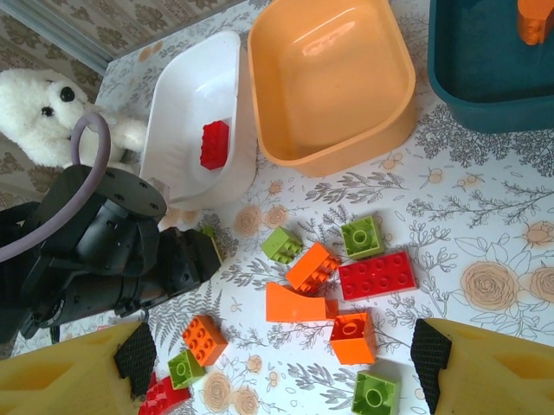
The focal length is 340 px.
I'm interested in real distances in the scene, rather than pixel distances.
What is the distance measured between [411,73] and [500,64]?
99 millimetres

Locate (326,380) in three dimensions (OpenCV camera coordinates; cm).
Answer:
(4.4, 16.1, 31.1)

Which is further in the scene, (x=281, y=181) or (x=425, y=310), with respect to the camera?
(x=281, y=181)

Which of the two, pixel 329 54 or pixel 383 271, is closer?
pixel 383 271

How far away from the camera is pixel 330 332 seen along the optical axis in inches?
12.72

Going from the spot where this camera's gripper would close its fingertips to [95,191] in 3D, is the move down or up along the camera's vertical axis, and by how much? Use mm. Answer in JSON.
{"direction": "up", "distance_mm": 46}

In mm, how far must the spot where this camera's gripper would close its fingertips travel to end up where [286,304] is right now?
235

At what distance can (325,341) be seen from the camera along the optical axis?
0.32 m

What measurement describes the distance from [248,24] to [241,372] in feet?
1.68

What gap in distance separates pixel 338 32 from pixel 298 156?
6.97 inches

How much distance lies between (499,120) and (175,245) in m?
0.30

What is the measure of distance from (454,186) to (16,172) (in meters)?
0.81

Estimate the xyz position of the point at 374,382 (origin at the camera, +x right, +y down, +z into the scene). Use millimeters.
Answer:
(77, 143, 273)

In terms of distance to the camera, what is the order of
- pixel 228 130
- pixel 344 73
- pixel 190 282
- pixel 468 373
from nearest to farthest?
pixel 468 373, pixel 190 282, pixel 344 73, pixel 228 130

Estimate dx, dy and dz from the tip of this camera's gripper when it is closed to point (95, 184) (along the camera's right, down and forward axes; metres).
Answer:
(-0.116, -0.050, 0.117)

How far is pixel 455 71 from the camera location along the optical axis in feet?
1.08

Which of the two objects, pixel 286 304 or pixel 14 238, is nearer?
pixel 14 238

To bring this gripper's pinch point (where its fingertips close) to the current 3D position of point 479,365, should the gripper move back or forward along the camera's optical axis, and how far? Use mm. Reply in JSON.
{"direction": "back", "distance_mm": 29}

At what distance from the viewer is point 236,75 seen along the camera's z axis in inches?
15.85

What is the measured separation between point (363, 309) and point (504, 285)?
11.5 cm

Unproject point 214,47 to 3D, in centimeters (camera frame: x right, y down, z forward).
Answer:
(-9.4, -22.9, 48.3)

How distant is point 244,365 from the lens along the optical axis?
360 mm

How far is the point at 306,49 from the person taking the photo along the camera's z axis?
0.45 m

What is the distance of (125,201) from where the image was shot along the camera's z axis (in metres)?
0.23

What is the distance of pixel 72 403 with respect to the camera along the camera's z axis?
0.06 metres

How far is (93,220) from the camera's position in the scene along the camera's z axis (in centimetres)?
22.1

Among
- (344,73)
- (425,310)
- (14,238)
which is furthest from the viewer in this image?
(344,73)
